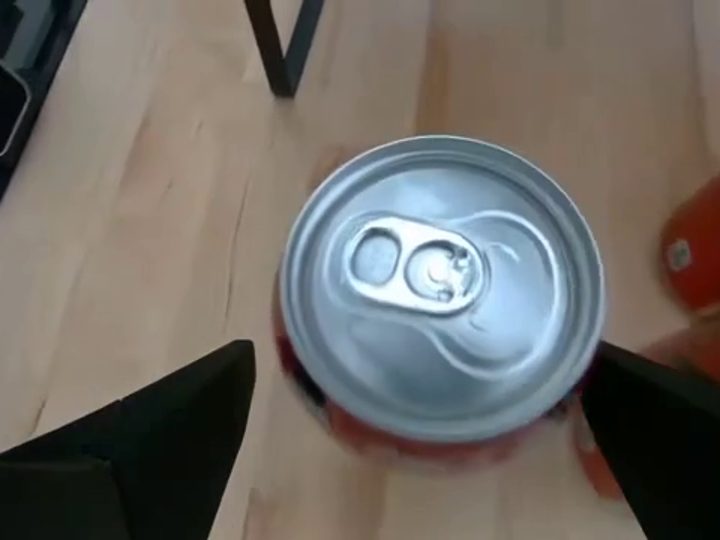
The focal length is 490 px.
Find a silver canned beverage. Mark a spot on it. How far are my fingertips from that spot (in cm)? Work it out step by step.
Where the fingertips would meet: at (419, 354), depth: about 10.9 cm
Silver canned beverage: at (440, 294), depth: about 8.7 cm
Forward = object depth - fingertip depth = 8.7 - 10.9 = -2.2 cm
Right of the fingertips: about 0.2 cm
Down from the fingertips: about -1.4 cm
Distance = sqrt(forward^2 + right^2 + down^2) = sqrt((-2.2)^2 + 0.2^2 + (-1.4)^2) = 2.6 cm
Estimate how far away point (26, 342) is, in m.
0.209
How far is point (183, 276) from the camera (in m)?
0.217
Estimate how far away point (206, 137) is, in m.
0.241
